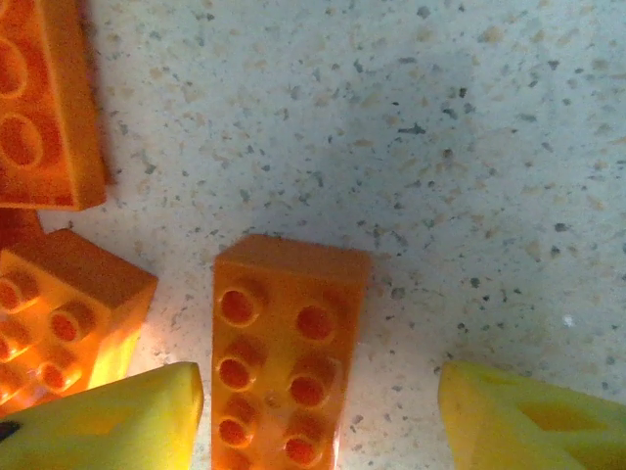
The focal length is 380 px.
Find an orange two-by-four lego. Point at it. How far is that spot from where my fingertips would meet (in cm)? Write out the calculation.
Where the fingertips would meet: at (320, 381), depth: about 9.3 cm
Orange two-by-four lego: at (284, 352), depth: about 8.2 cm
Forward = object depth - fingertip depth = 8.2 - 9.3 = -1.1 cm
Right of the fingertips: about -0.8 cm
Down from the fingertips: about -1.0 cm
Distance = sqrt(forward^2 + right^2 + down^2) = sqrt((-1.1)^2 + (-0.8)^2 + (-1.0)^2) = 1.7 cm
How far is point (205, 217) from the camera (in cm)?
9.9
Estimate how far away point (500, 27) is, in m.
0.074
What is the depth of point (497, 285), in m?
0.088
